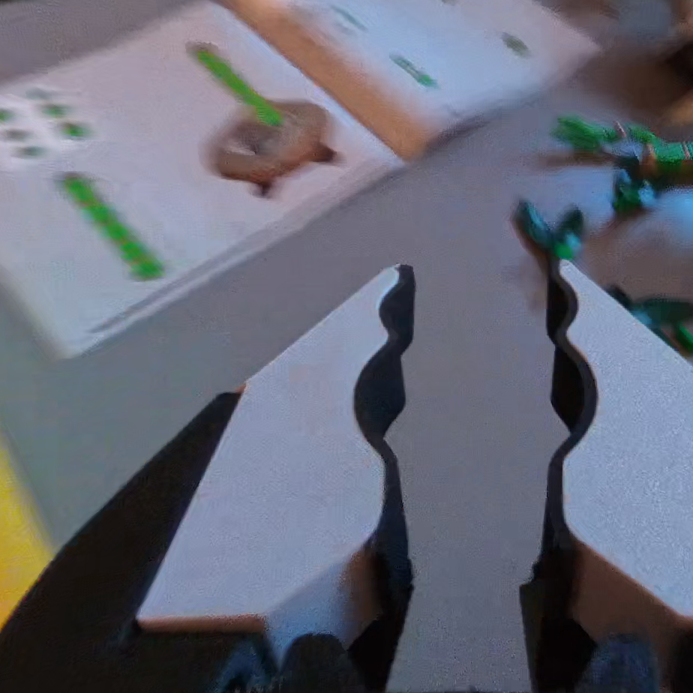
**Looking at this photo, what's the depth of the point at (x=580, y=194), in cm? Format: JSON**
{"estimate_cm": 33.5}

**Please give distance of the point at (x=490, y=295) from the point at (x=553, y=179). Report lengths in cm. Format: JSON**
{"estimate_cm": 9.6}

**i need the depth for the point at (x=553, y=179)
Report lengths in cm. Format: JSON**
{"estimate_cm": 34.0}

**Give me the range from the camera to the point at (x=127, y=524). Report lengths in cm. Format: JSON**
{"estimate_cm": 8.3}

**Which one is more in the foreground, the point at (x=490, y=295) or the point at (x=199, y=448)? Format: JSON**
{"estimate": "point at (x=199, y=448)"}

**depth of the point at (x=112, y=357)
Report lengths in cm. Format: JSON**
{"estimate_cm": 29.6}

**Estimate the true distance between the point at (x=199, y=448) and the point at (x=112, y=357). Report lengths in cm. Format: JSON**
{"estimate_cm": 21.8}

**From this vantage point, how far off is the point at (x=469, y=340), in cm? Format: JSON**
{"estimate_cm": 29.1}

